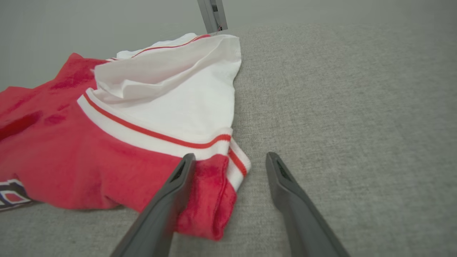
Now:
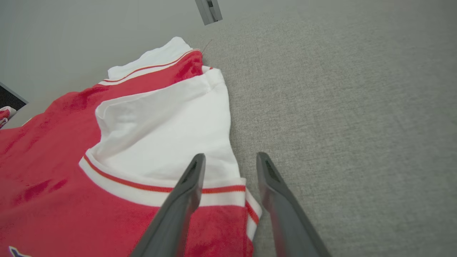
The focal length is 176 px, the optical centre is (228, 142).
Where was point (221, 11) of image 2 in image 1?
[226, 17]
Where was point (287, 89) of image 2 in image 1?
[350, 168]
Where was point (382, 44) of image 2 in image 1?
out of view
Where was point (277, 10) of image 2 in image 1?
[305, 26]
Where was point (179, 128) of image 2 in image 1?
hidden
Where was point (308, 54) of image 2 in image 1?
[370, 104]
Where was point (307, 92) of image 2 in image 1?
[386, 183]
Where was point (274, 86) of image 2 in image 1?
[324, 157]
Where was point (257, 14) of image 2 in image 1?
[278, 28]
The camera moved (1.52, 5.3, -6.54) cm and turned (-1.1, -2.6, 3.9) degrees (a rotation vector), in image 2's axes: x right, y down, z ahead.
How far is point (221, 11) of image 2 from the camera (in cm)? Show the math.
In image 1: (226, 17)
Lens distortion: small
Without the rotation = (226, 17) rotated by (1.1, 2.6, -3.9) degrees = (225, 12)
Disparity in x = 225 − 221 = 4 px, too small to triangulate
Depth by eye ≈ 58.6 cm
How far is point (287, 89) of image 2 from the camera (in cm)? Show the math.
In image 1: (350, 168)
Lens distortion: small
Without the rotation = (350, 168) rotated by (1.1, 2.6, -3.9) degrees = (363, 156)
Disparity in x = 363 − 287 = 76 px
Pixels from centre = 363 − 228 = 135 px
Depth = (focal length × move right − pixels from centre × move ahead) ÷ disparity = (176 × 1.52 − 135 × (-6.54)) ÷ 76 = (267.52 − (-882.9)) ÷ 76 = 1150.42 ÷ 76 = 15.1 cm
